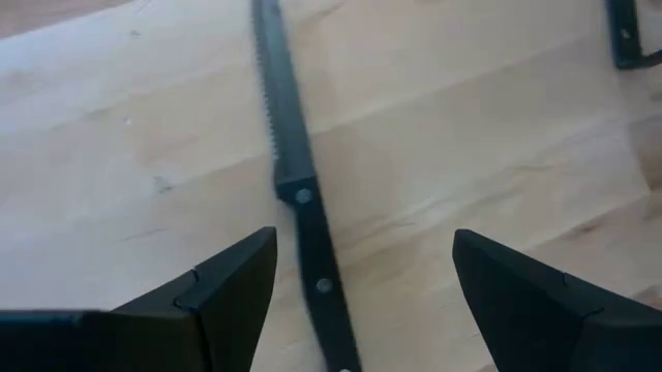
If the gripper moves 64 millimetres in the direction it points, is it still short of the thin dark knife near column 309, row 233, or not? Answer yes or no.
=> No
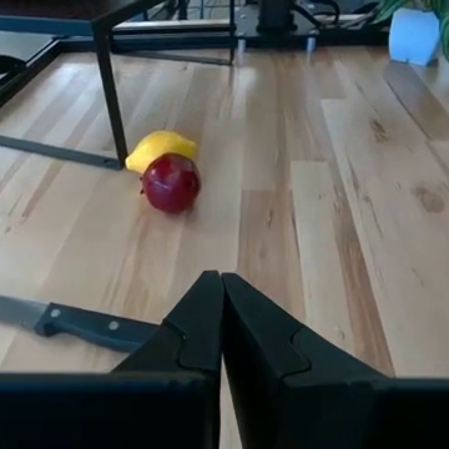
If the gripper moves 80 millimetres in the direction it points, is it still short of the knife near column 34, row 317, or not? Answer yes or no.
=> Yes
